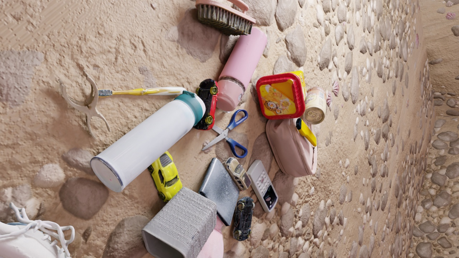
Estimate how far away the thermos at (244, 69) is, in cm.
74.0
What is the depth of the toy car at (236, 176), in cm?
76.4
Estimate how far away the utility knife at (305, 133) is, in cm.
85.7
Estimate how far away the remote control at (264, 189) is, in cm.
85.8
